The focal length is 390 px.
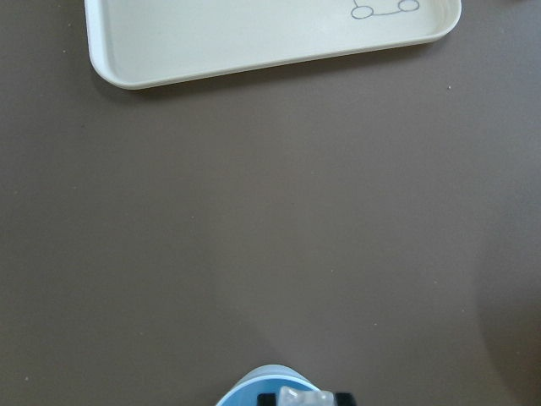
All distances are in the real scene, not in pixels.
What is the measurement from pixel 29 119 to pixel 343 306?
0.28m

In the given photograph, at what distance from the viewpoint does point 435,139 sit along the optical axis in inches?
12.31

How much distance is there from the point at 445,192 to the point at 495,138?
0.06 meters

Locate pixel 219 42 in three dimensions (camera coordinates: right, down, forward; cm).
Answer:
(-4.3, -13.2, 32.5)

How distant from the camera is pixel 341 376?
0.27 metres

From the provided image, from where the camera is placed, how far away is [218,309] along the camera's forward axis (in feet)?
0.93

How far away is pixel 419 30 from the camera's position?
33.0 centimetres

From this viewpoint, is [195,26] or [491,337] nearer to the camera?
[491,337]

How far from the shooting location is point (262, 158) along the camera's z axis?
30.7 cm

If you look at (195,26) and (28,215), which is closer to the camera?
(28,215)

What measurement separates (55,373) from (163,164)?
6.55 inches

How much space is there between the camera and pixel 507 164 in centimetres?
30.9

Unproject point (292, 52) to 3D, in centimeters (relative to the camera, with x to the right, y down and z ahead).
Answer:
(1.8, -12.3, 32.3)

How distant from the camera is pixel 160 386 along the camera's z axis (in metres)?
0.27

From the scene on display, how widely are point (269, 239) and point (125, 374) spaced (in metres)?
0.14

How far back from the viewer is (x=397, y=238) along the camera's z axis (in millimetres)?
295

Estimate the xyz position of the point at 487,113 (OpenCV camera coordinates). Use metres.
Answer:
(0.176, -0.072, 0.318)

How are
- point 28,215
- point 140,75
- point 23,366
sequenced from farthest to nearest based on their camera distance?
point 140,75, point 28,215, point 23,366

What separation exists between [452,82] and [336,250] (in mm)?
171

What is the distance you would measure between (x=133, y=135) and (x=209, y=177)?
0.227 feet

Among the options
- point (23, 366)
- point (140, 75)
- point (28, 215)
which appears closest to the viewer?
point (23, 366)

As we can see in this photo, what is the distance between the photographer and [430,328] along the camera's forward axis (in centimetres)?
28.2
